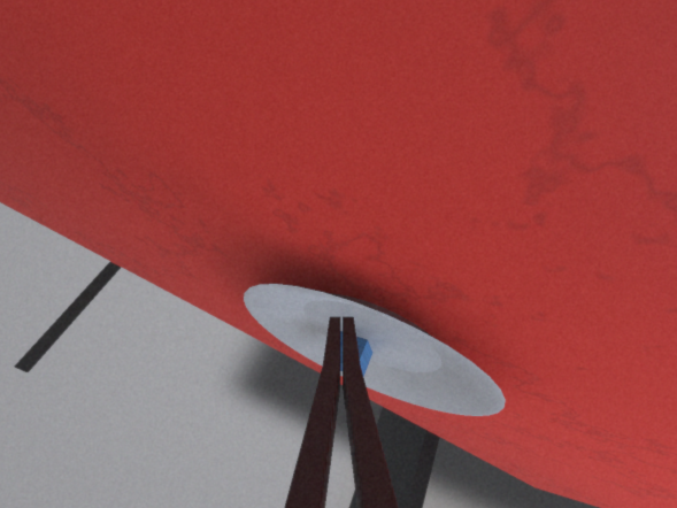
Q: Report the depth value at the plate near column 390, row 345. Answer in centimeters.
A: 24.1 centimeters, roughly.
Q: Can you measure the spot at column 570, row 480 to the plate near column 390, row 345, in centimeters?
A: Just about 35.2 centimeters.
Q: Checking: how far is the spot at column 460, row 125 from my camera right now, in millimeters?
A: The depth is 88 millimeters.
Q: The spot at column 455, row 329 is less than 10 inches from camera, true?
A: yes
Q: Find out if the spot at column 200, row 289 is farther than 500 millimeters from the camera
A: no
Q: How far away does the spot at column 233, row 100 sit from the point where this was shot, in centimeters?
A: Close to 11.5 centimeters.
